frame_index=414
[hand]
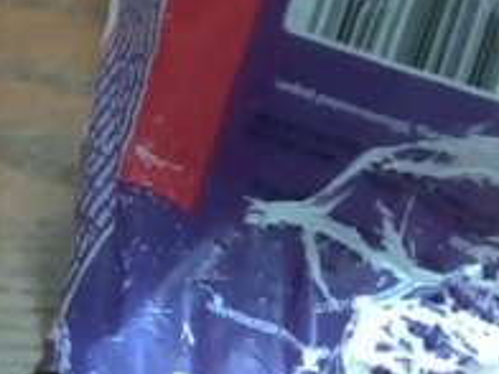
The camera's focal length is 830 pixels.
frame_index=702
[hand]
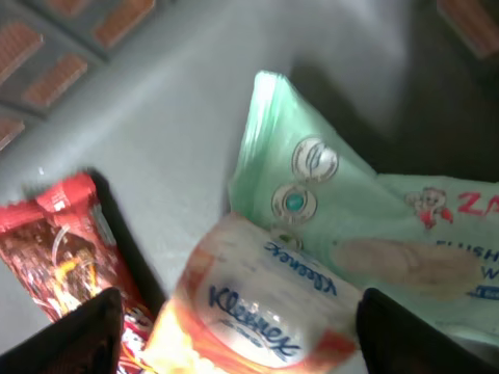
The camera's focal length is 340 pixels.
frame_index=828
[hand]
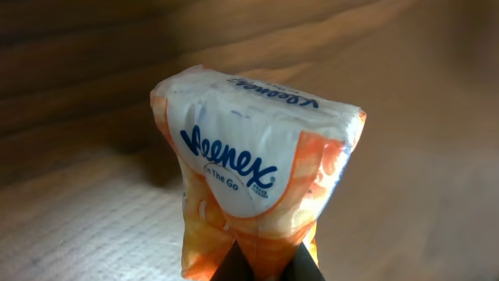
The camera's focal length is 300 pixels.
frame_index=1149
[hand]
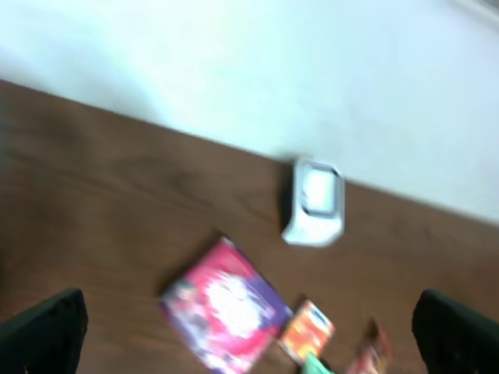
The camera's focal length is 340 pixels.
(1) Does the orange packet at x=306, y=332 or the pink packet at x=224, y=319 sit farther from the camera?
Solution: the orange packet
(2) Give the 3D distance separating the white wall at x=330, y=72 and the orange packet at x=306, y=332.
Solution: 36.7 cm
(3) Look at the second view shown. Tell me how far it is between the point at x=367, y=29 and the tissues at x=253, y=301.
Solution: 11.6 cm
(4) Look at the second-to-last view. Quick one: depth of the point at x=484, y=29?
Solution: 28.5 cm
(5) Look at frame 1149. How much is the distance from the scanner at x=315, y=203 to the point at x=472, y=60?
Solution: 29.3 cm
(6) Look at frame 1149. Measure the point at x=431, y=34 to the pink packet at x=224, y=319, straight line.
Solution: 43.8 cm
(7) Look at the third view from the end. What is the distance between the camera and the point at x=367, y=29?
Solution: 13.8 cm
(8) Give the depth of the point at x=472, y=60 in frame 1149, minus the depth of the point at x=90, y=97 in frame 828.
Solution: 33.4 cm
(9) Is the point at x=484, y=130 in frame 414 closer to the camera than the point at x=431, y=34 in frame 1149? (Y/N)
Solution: Y
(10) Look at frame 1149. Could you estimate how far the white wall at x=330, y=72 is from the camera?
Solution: 47.6 cm
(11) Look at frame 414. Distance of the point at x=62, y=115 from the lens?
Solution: 16.5 cm
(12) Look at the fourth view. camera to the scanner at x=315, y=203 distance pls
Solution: 54.0 cm
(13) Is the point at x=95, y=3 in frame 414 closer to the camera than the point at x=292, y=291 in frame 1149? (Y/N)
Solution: Y
